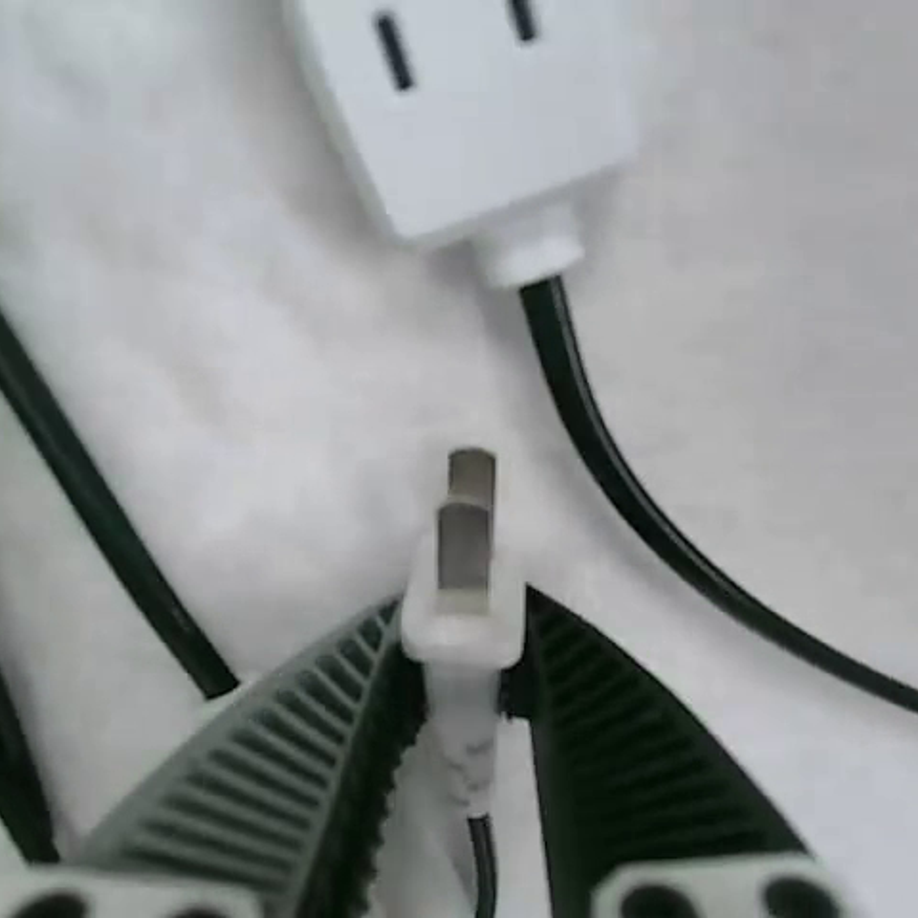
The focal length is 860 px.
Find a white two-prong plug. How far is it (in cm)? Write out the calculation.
Location: (463, 607)
Edges: (401, 629), (522, 636)
Size in pixels = sqrt((522 - 401)^2 + (636 - 629)^2) = 121 px
Real size: about 1.5 cm
Distance from the camera = focal length * real size / size in pixels = 860 * 1.5 / 121 = 10.7 cm
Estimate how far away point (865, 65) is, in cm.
9.8
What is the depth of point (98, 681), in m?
0.133
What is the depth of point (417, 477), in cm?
11.8
